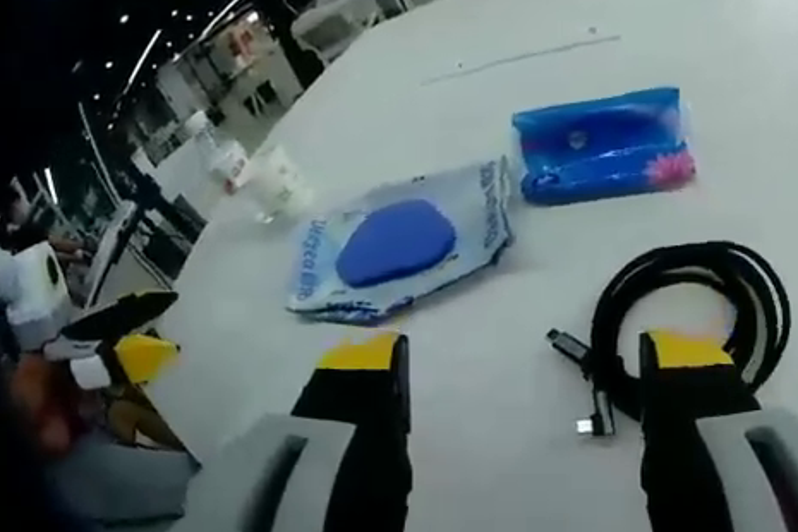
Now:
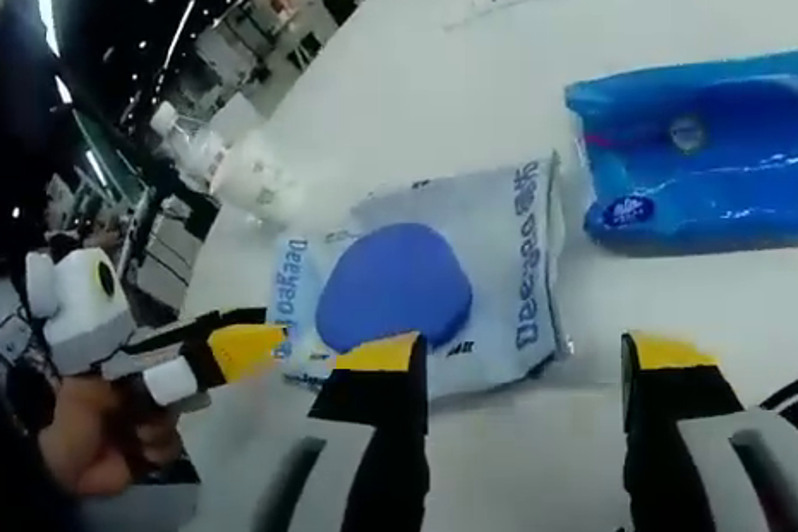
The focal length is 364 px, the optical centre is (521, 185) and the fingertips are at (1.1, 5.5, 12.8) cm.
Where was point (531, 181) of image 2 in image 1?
[490, 172]
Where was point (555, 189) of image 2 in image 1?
[505, 175]
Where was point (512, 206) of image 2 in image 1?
[479, 185]
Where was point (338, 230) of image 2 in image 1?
[353, 210]
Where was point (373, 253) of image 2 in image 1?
[383, 220]
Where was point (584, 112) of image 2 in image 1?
[522, 128]
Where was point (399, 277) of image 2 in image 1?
[405, 230]
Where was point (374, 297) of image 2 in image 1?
[387, 244]
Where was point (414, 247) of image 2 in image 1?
[414, 214]
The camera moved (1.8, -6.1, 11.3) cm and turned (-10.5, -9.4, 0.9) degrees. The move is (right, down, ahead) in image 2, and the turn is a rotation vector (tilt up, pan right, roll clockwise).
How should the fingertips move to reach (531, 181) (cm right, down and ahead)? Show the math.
Same point in image 1: (490, 172)
Lens distortion: small
Without the rotation = (490, 172) rotated by (10.5, 9.4, -0.9) degrees = (549, 104)
Shift in y = 104 - 181 = -77 px
Pixels from centre = 104 - 185 = -81 px
Depth = (focal length * move down - pixels from centre * move ahead) / shift = (364 * (-6.1) - (-81) * 11.3) / (-77) = (-2220.4 - (-915.3)) / (-77) = -1305.1 / (-77) = 16.9 cm
Right of the camera = (x - centre x) * depth / focal length = (531 - 521) * 16.9 / 364 = 0.5 cm
Down from the camera = (y - centre y) * depth / focal length = (181 - 185) * 16.9 / 364 = -0.2 cm
From the fingertips = (right, down, depth) - fingertips = (0.5, -0.2, 16.9) - (1.1, 5.5, 12.8) = (-0.6, -5.7, 4.1) cm
Is that point where the fingertips would close? no
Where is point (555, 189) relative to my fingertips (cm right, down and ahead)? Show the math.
Same point in image 1: (505, 175)
Lens distortion: small
Without the rotation = (505, 175) rotated by (10.5, 9.4, -0.9) degrees = (565, 106)
Shift in y = 106 - 189 = -83 px
Pixels from centre = 106 - 185 = -79 px
Depth = (focal length * move down - pixels from centre * move ahead) / shift = (364 * (-6.1) - (-79) * 11.3) / (-83) = (-2220.4 - (-892.7)) / (-83) = -1327.7 / (-83) = 16.0 cm
Right of the camera = (x - centre x) * depth / focal length = (555 - 521) * 16.0 / 364 = 1.5 cm
Down from the camera = (y - centre y) * depth / focal length = (189 - 185) * 16.0 / 364 = 0.2 cm
From the fingertips = (right, down, depth) - fingertips = (1.5, 0.2, 16.0) - (1.1, 5.5, 12.8) = (0.4, -5.3, 3.2) cm
Is that point where the fingertips would close? no
